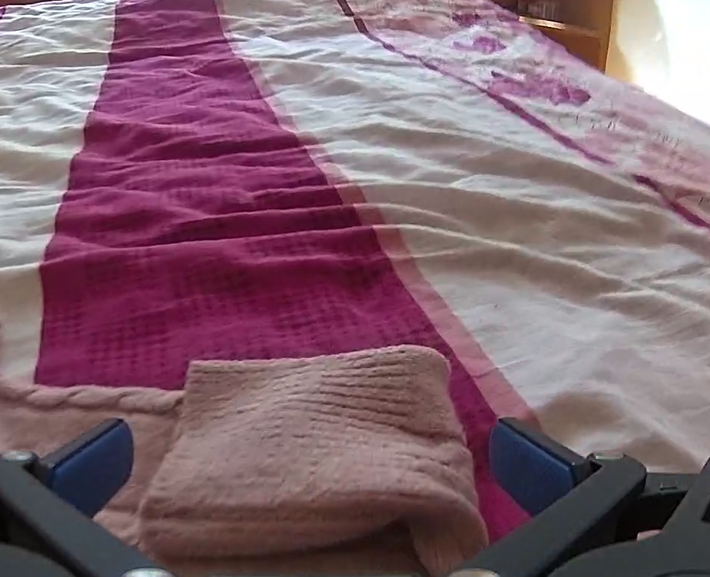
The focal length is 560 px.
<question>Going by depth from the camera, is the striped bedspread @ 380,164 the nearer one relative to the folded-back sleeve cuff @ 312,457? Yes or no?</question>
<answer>No</answer>
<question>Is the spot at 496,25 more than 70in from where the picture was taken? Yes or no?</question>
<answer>No</answer>
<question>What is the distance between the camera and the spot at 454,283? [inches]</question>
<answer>It's about 10.7in away.</answer>
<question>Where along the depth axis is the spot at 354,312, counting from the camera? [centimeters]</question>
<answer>It's about 25.3cm away.</answer>
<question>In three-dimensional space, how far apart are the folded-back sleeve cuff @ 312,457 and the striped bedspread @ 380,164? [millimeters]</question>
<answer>I'd say 257mm.</answer>
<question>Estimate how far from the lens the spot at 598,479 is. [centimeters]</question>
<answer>Somewhere near 7.9cm.</answer>
